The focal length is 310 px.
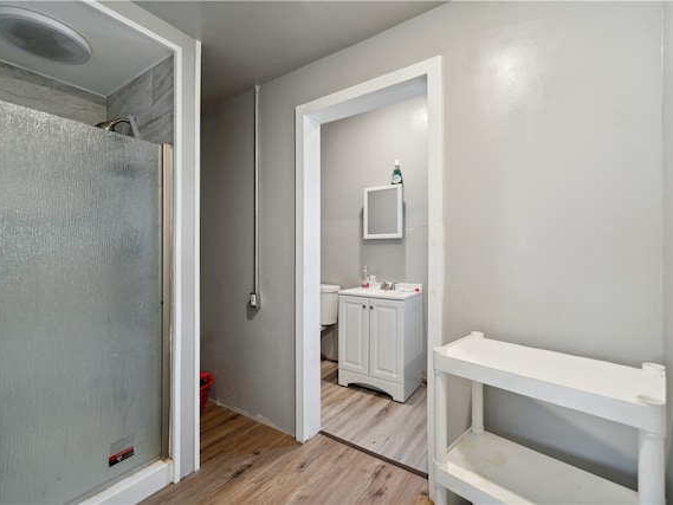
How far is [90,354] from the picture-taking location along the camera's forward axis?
4.08 ft

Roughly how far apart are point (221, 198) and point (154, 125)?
0.70 metres

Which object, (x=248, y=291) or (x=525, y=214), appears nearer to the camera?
(x=525, y=214)

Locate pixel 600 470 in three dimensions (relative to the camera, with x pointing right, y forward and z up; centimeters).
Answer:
(89, 107, -73)

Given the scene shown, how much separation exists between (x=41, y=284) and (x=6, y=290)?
0.30 feet

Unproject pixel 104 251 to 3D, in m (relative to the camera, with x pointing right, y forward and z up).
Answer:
(-0.99, 1.30, 0.01)

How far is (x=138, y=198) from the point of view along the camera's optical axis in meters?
1.41

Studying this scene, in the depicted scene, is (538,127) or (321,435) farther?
(321,435)

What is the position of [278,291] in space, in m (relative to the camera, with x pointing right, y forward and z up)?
(-0.37, 1.95, -0.25)

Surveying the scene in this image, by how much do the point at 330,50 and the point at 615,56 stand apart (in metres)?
1.22

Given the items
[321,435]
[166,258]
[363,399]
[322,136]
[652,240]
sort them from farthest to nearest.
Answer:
1. [322,136]
2. [363,399]
3. [321,435]
4. [166,258]
5. [652,240]

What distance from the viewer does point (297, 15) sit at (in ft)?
4.64

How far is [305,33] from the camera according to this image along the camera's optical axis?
5.05ft

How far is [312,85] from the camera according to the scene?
5.89 feet

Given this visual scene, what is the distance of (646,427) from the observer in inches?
28.4

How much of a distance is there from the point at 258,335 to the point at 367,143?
200cm

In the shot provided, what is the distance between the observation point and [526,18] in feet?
3.94

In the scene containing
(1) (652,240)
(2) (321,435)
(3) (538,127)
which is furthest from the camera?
(2) (321,435)

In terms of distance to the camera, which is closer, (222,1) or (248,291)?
(222,1)

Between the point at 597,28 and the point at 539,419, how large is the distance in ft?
4.58

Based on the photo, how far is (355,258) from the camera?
3.04 metres

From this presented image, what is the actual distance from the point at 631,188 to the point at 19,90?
2813 millimetres

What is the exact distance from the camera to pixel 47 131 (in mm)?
1128
